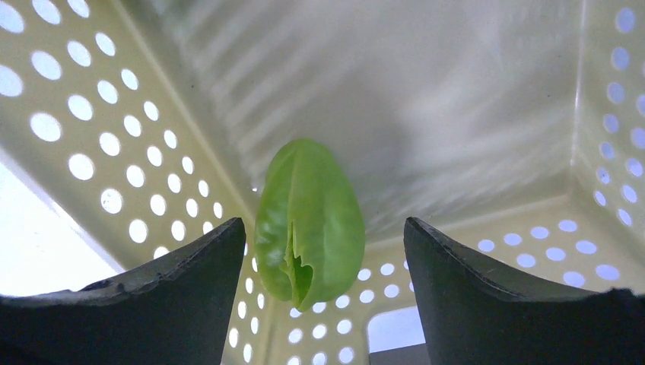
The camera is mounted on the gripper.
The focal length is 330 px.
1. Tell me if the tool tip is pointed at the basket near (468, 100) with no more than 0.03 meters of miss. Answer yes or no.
No
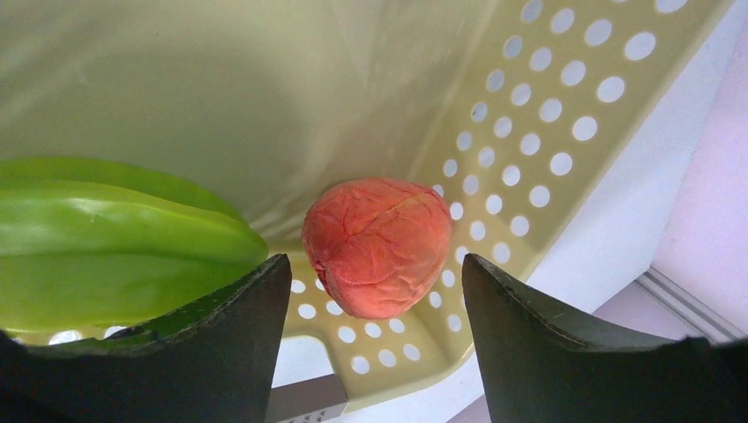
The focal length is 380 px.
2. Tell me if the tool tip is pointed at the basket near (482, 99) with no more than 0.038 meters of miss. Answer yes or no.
No
